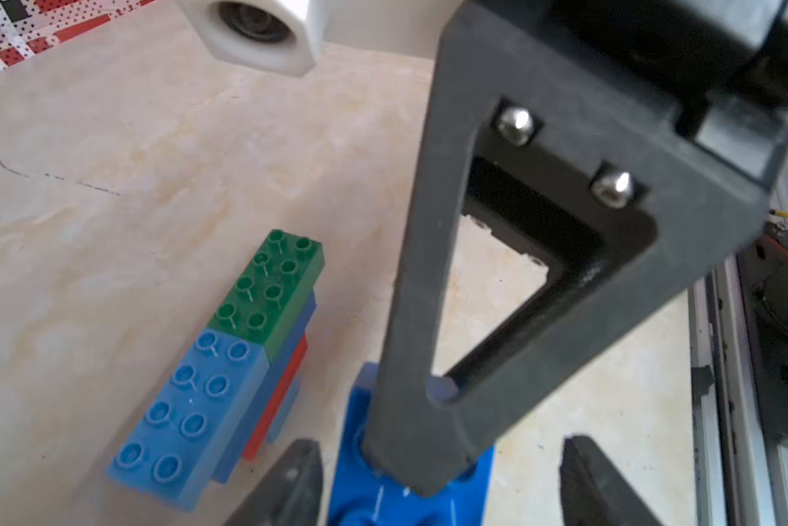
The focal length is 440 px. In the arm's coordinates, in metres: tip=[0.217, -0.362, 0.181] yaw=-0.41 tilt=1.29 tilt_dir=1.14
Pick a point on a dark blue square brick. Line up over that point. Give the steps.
Dark blue square brick: pixel (407, 516)
Where the gripper would land: (438, 460)
Gap right in the image ≈ -0.005 m
Gap up in the image ≈ -0.008 m
Image right, in the arm's axes = (cos(yaw), sin(yaw)) = (cos(-0.41), sin(-0.41)) = (0.917, -0.399)
Image up, in the arm's axes = (-sin(yaw), cos(yaw)) = (0.399, 0.917)
Move = gap right · image right + gap up · image up = -0.005 · (0.917, -0.399) + (-0.008) · (0.399, 0.917) = (-0.008, -0.005) m
Goal = tip + move = (0.217, -0.362) + (-0.008, -0.005) = (0.209, -0.367) m
Length of the move = √((-0.008)² + (-0.005)²) = 0.009 m
Lined up to begin with (within 0.02 m)? 0.009 < 0.02, so yes
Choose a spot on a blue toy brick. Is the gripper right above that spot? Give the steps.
Blue toy brick: pixel (224, 380)
Where the gripper would land: (438, 460)
Gap right in the image ≈ -0.089 m
Gap up in the image ≈ 0.061 m
Image right, in the arm's axes = (cos(yaw), sin(yaw)) = (cos(-0.41), sin(-0.41)) = (0.917, -0.399)
Image up, in the arm's axes = (-sin(yaw), cos(yaw)) = (0.399, 0.917)
Move = gap right · image right + gap up · image up = -0.089 · (0.917, -0.399) + 0.061 · (0.399, 0.917) = (-0.057, 0.091) m
Goal = tip + move = (0.217, -0.362) + (-0.057, 0.091) = (0.160, -0.271) m
Length of the move = √((-0.057)² + 0.091²) = 0.107 m
Lined up (within 0.02 m)? 0.107 ≥ 0.02, so no
